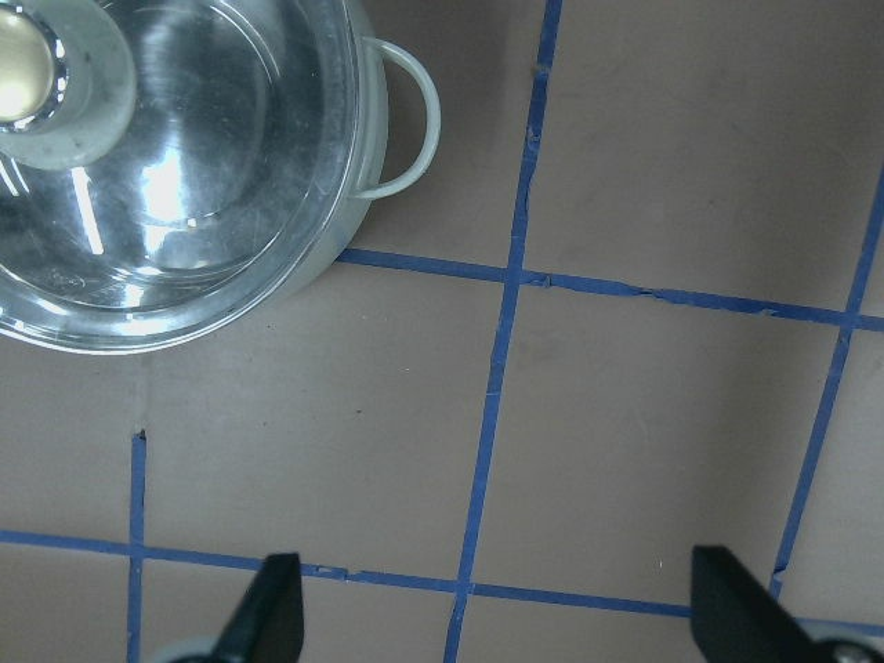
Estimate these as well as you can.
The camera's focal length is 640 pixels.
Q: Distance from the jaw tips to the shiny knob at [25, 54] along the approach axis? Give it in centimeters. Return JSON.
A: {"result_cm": 7.7}
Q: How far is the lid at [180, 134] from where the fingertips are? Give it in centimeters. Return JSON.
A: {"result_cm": 30.5}
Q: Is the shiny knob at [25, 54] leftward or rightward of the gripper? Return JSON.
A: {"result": "left"}
